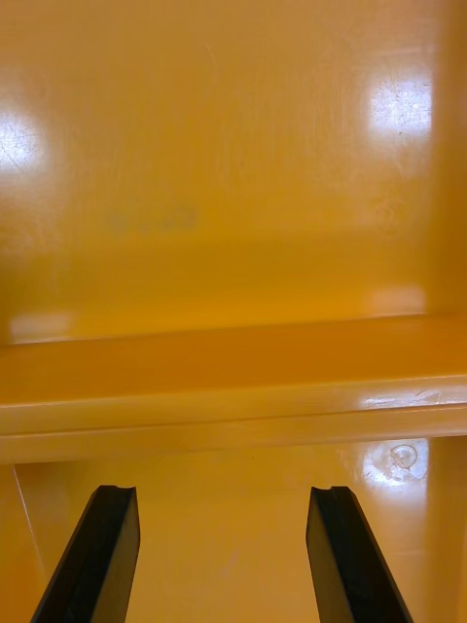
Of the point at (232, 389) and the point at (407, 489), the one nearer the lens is the point at (232, 389).
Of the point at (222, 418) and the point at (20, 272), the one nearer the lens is the point at (222, 418).
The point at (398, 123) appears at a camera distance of 19.2 cm.
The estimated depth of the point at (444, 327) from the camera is 20.4 cm.
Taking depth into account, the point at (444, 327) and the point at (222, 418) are 13.0 cm apart.
